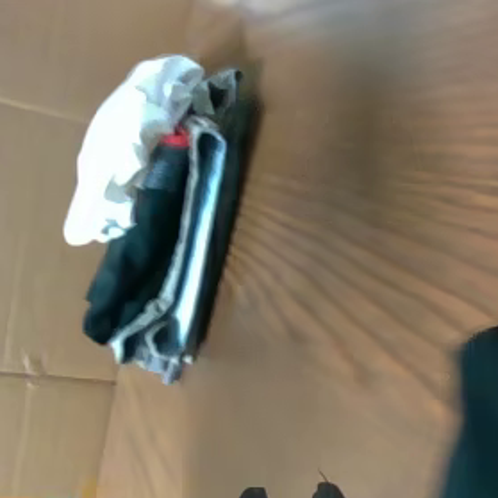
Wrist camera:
- How about the black fabric located at x=140, y=252, does it exceed 2 centimeters across? True or false?
= True.
- Quick one: depth of the black fabric located at x=140, y=252 in cm? Leave out the unit.
= 49.3
- The black fabric located at x=140, y=252 length in cm? Leave out the unit.
= 18.8
